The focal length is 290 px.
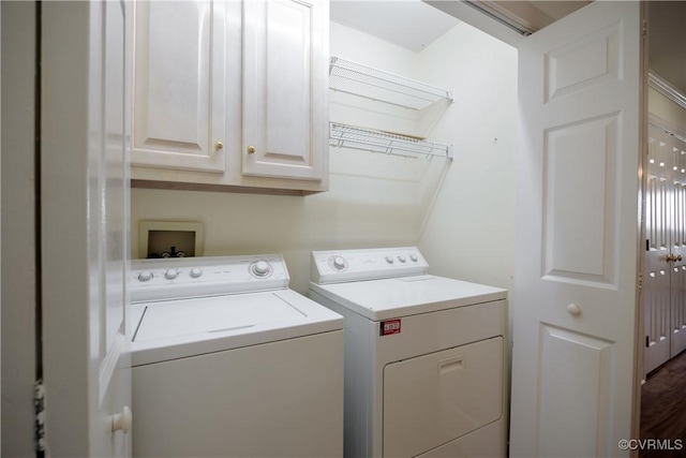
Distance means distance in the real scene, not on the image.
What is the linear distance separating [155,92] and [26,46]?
3.37 feet

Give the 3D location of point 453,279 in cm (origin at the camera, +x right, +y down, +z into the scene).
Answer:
(79, 36, 205)

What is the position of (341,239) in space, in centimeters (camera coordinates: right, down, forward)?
(-1, 8, 208)

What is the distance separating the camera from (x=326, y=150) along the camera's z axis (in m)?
1.57

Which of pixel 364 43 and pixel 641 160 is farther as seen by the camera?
pixel 364 43

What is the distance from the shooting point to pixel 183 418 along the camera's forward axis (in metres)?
0.86

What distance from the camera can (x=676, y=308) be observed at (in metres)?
1.83

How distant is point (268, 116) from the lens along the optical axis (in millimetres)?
1403

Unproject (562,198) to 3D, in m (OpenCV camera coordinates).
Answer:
(0.97, -0.13, 1.28)

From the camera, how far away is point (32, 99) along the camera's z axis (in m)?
0.31

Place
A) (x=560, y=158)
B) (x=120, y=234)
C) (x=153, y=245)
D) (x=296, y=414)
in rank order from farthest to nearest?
(x=153, y=245) > (x=560, y=158) > (x=296, y=414) > (x=120, y=234)

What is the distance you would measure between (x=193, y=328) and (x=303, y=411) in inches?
19.0

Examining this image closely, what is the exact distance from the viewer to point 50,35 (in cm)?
32

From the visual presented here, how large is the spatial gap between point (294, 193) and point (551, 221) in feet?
4.56

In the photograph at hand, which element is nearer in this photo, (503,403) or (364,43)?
(503,403)

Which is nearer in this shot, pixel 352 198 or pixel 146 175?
pixel 146 175

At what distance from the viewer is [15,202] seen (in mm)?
302

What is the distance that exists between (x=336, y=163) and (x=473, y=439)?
1760 mm

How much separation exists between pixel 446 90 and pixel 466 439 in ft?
7.00

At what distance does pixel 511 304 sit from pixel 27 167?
199 cm

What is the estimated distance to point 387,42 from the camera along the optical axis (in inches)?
88.1

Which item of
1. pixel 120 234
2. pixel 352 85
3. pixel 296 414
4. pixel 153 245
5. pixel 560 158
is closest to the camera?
pixel 120 234

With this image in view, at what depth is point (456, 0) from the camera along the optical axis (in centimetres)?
120
